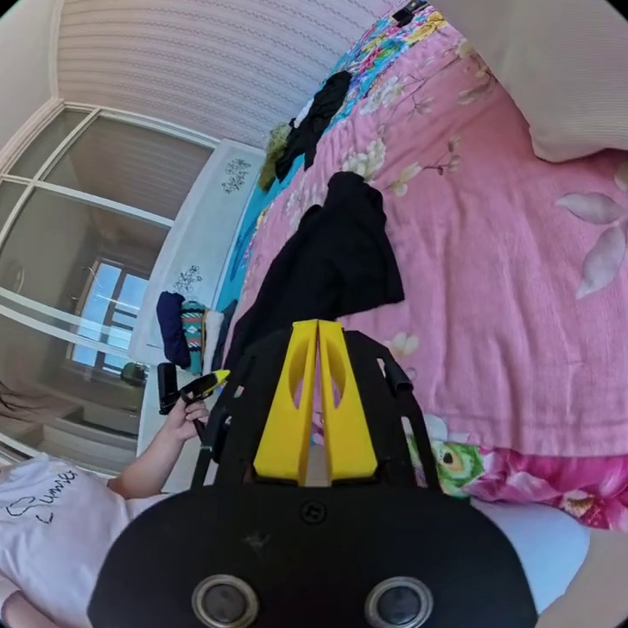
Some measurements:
The spot at pixel (x=530, y=316) is how far from the camera? Round it.

The spot at pixel (x=530, y=316) has a depth from the camera of 15cm.

The spot at pixel (x=283, y=115) is how far from the camera? Round it.

The spot at pixel (x=283, y=115) has a depth from the camera of 174cm.

The spot at pixel (x=493, y=183) is how far from the camera? Round it.

The spot at pixel (x=493, y=183) has a depth from the camera of 20cm.

